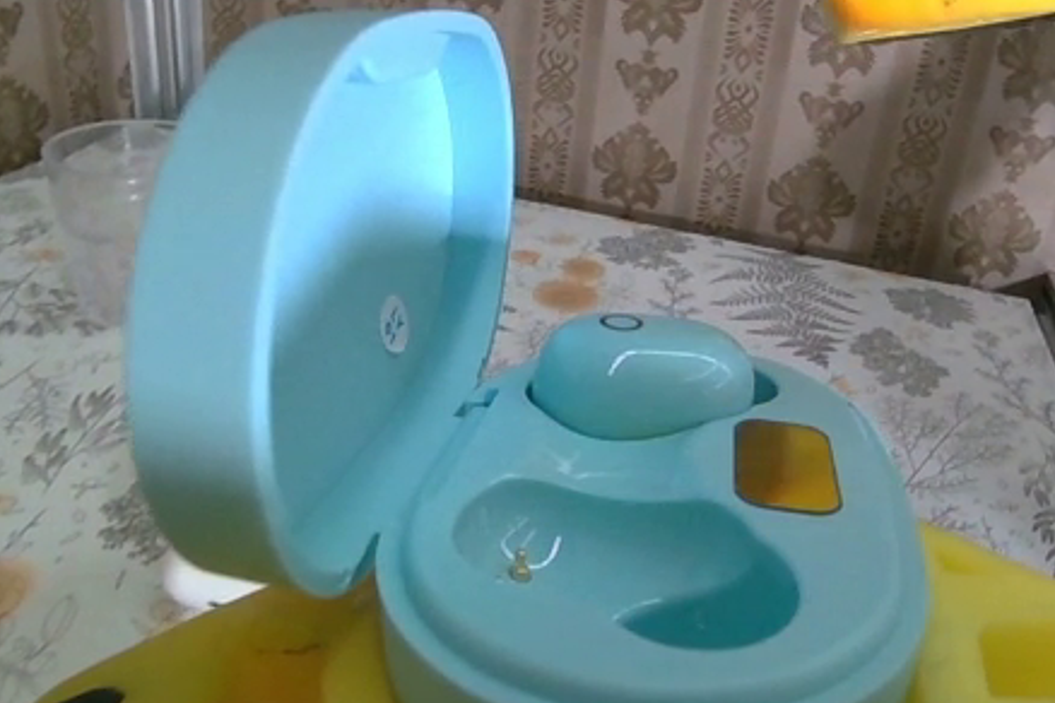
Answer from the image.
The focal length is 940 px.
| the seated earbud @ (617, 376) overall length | 2.1 cm |
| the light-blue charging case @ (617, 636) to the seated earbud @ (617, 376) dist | 3.1 cm |
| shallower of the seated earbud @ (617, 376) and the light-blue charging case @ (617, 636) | the light-blue charging case |
